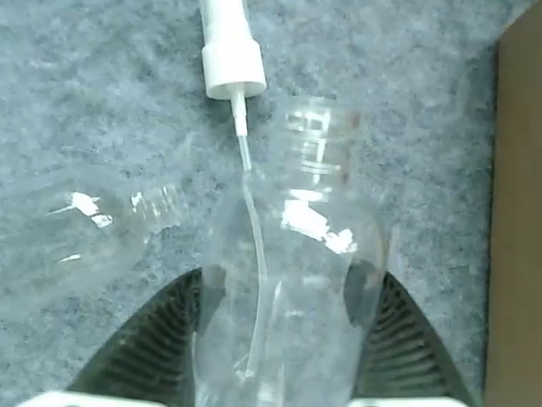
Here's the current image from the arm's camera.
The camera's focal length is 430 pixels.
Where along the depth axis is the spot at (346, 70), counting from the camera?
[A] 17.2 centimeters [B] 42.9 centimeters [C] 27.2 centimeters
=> A
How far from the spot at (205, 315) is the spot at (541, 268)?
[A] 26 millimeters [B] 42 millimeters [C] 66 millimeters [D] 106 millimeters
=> D
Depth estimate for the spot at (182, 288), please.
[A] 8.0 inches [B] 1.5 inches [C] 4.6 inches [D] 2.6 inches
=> C
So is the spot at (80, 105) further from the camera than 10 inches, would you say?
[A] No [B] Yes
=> A
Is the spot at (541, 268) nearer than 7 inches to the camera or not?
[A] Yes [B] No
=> A
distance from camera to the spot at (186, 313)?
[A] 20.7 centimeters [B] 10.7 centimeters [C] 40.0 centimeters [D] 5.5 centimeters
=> B
